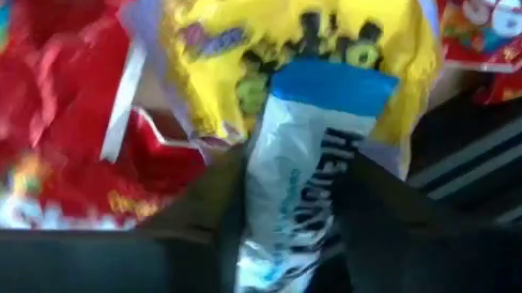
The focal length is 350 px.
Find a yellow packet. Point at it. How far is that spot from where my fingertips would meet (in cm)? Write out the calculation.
Where the fingertips would meet: at (289, 163), depth: about 11.0 cm
Yellow packet: at (335, 11), depth: about 8.2 cm
Forward = object depth - fingertip depth = 8.2 - 11.0 = -2.8 cm
Right of the fingertips: about 0.8 cm
Down from the fingertips: about -4.1 cm
Straight-line distance = sqrt(forward^2 + right^2 + down^2) = sqrt((-2.8)^2 + 0.8^2 + (-4.1)^2) = 5.0 cm
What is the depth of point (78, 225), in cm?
9.9
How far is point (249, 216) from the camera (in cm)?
9.2
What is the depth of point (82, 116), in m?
0.09
